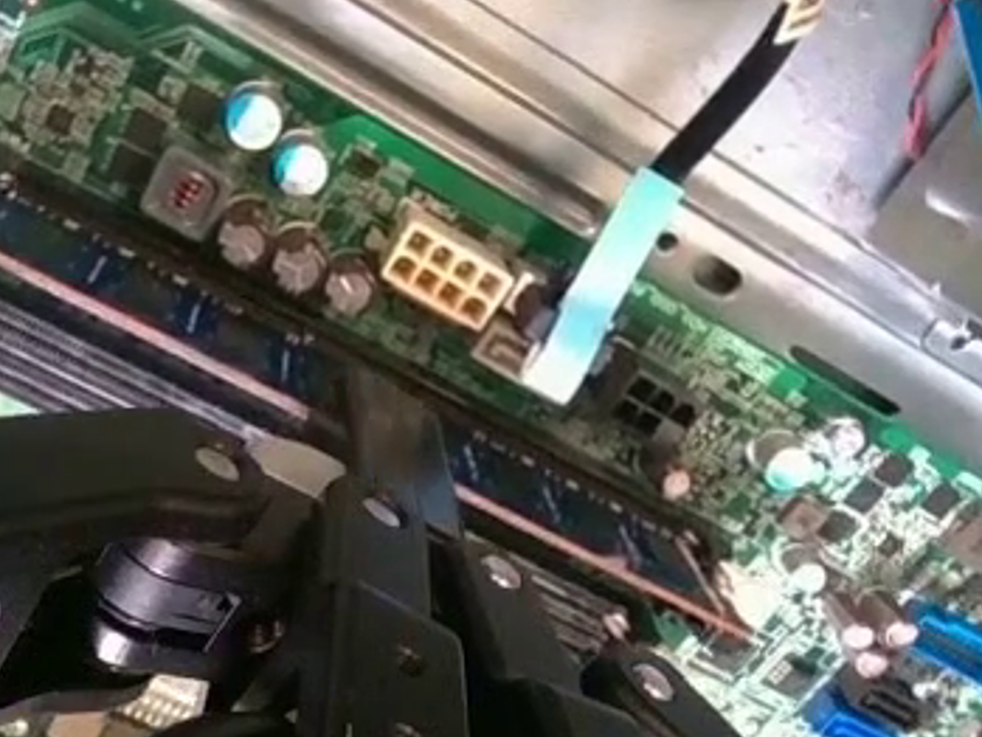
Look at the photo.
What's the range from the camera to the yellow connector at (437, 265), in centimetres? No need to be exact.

17 cm

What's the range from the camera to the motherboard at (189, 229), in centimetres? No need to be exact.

17 cm

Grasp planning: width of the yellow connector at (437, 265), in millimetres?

12 mm

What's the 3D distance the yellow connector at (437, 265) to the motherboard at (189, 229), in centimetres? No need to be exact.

4 cm

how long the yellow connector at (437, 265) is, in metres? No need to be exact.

0.02 m

